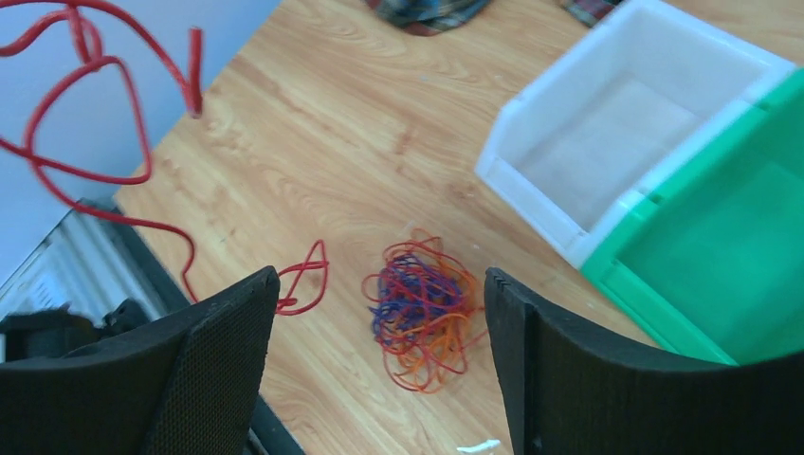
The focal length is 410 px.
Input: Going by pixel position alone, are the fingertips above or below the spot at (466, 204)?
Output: below
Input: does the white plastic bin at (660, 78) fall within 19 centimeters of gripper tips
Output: no
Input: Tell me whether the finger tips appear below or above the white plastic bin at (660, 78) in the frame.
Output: below
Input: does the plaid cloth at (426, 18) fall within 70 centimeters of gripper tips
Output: yes
